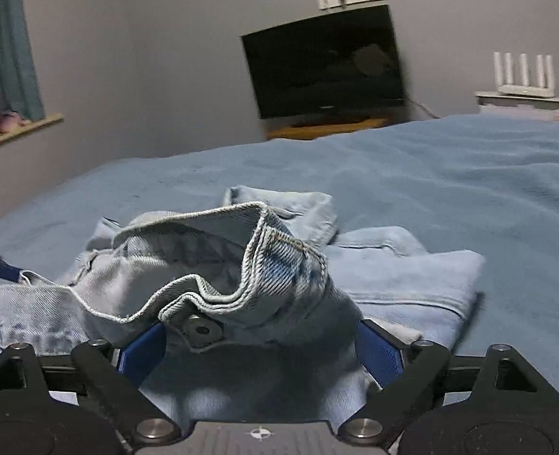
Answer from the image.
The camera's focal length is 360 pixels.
I want to know how far the surface at (259,197) is from the camera.
0.53m.
How far back from the lens is the surface at (439,62)?
1.42m.
From where this photo was taken, how far away is the surface at (75,162)?
2.07m.
What is the direct line distance between the surface at (259,197) and the surface at (75,162)?
2.06m.
How far does the camera sit from the surface at (106,46)?
2.12m.
dist the surface at (55,51) to the surface at (106,46)?
0.39m.
